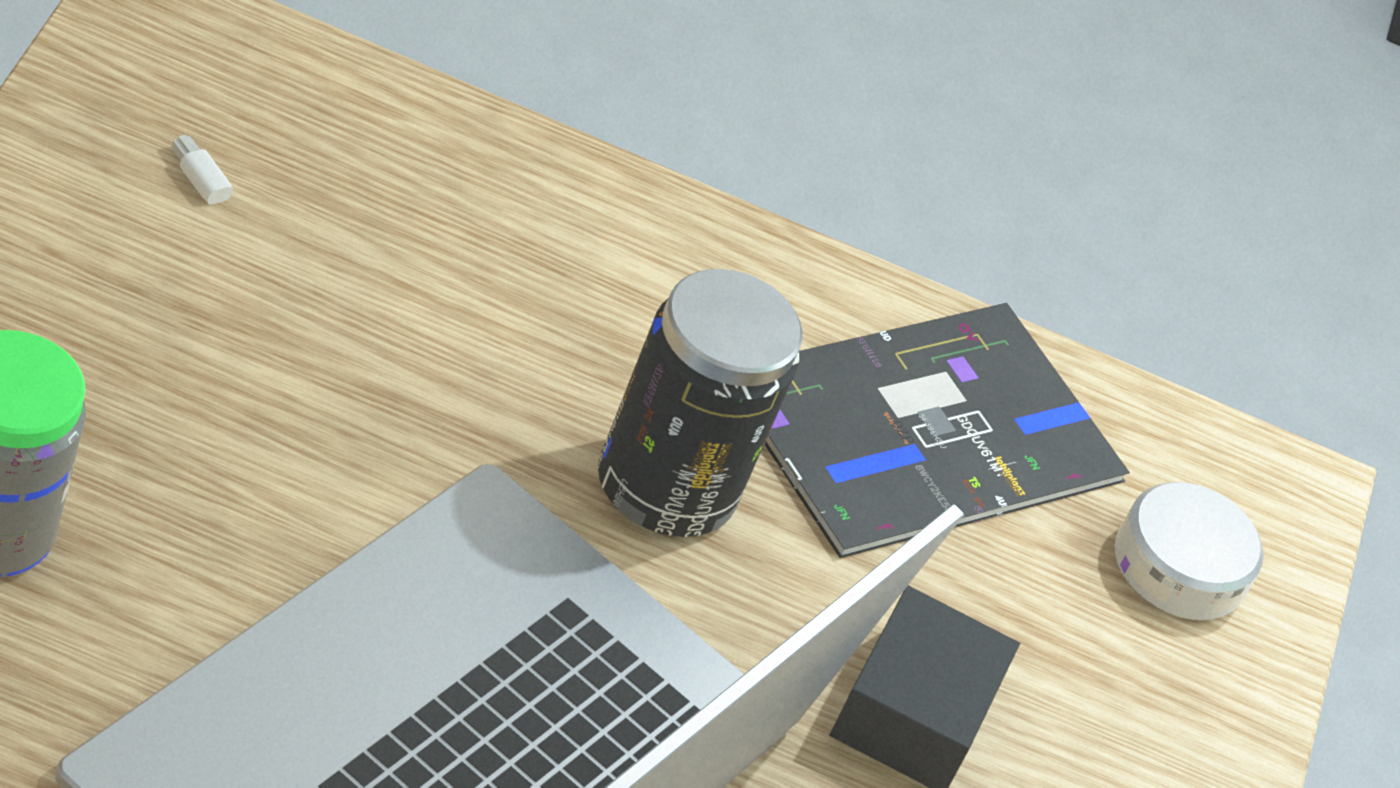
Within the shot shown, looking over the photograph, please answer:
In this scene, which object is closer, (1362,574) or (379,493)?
(379,493)

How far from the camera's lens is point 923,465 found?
7.477 feet

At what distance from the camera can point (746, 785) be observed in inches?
82.19

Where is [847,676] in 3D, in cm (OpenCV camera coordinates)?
(8.4, 16.0, 216.2)

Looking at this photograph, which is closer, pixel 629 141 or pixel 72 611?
pixel 72 611

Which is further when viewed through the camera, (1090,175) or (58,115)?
(1090,175)

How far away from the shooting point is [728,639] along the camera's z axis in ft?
7.072

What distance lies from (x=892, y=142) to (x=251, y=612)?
145.8cm

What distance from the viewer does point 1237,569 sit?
7.404 ft

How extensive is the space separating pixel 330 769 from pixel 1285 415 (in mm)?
1514

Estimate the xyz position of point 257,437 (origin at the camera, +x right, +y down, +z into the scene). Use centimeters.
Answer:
(-25.1, 2.5, 215.9)

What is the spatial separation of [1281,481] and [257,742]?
2.339ft

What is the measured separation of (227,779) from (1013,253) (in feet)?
4.997

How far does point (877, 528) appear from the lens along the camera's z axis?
2233 mm

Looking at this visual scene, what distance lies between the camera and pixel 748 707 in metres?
1.888

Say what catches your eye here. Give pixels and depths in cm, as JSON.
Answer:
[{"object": "jar", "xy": [700, 402], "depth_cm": 210.9}, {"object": "plug", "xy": [202, 171], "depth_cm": 227.0}]

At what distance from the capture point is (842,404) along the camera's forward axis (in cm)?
229.5

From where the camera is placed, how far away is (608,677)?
6.872 feet
